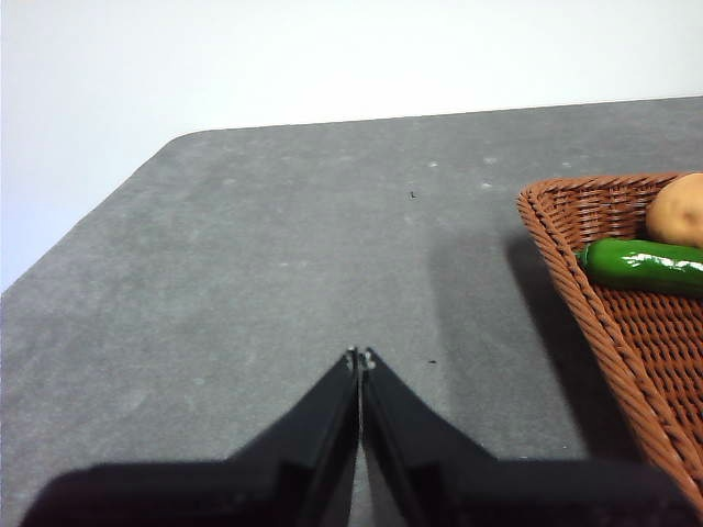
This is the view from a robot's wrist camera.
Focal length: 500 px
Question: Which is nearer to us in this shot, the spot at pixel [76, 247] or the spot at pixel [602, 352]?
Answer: The spot at pixel [602, 352]

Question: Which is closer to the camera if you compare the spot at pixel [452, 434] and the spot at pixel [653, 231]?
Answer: The spot at pixel [452, 434]

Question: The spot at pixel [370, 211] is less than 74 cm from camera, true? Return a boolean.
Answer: True

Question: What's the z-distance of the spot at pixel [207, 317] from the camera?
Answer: 35.7 cm

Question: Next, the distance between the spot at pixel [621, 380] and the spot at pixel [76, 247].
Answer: 45.3 cm

